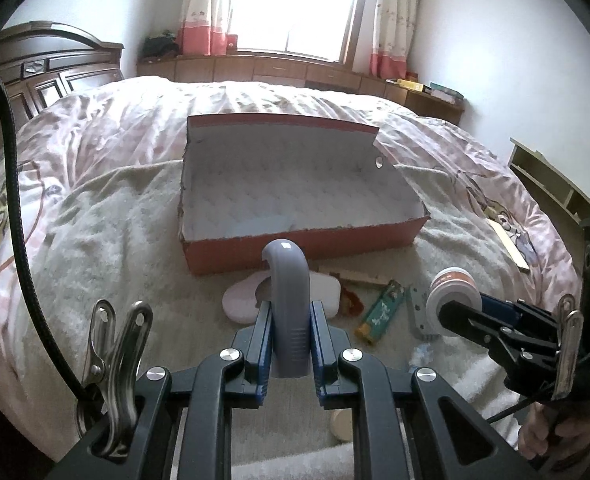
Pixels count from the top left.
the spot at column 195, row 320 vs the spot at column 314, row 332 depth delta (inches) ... 3.6
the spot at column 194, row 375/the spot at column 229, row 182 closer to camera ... spot at column 194, row 375
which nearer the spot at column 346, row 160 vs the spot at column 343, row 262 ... spot at column 343, row 262
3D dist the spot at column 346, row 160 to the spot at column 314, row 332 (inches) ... 13.1
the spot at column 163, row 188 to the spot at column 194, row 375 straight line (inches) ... 11.4
